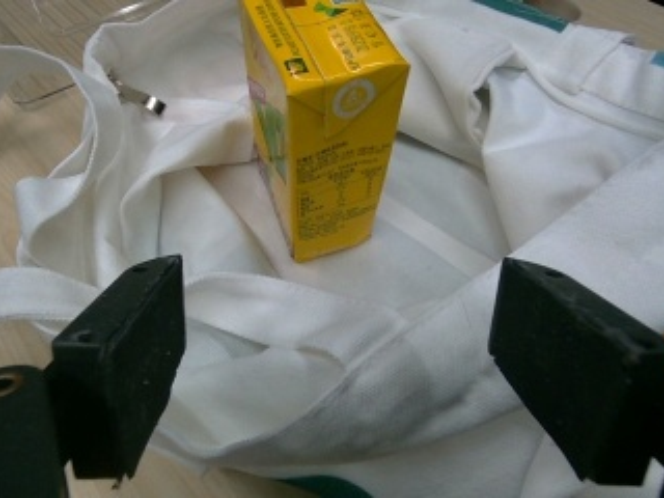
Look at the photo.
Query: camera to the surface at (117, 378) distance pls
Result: 64 millimeters
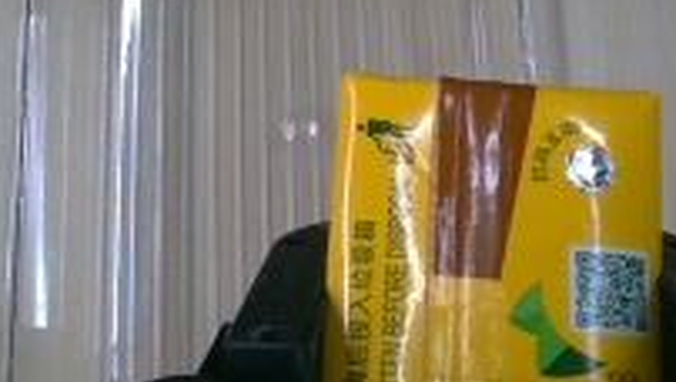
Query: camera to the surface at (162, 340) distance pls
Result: 282 millimeters
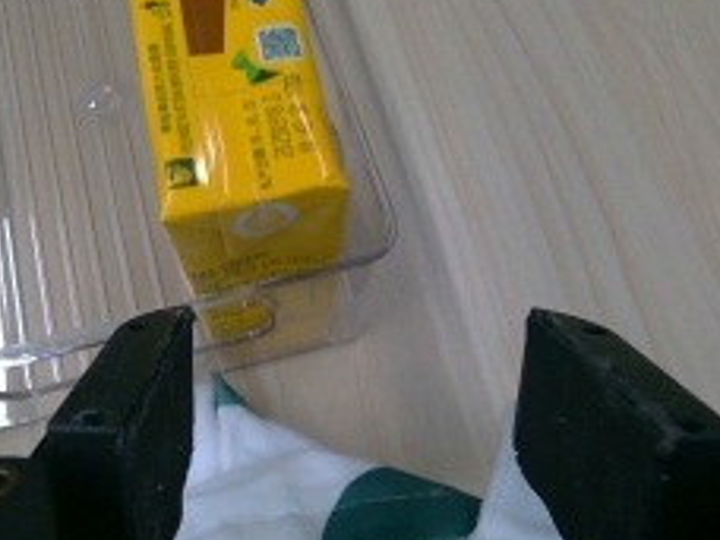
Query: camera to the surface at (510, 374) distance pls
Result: 252 millimeters
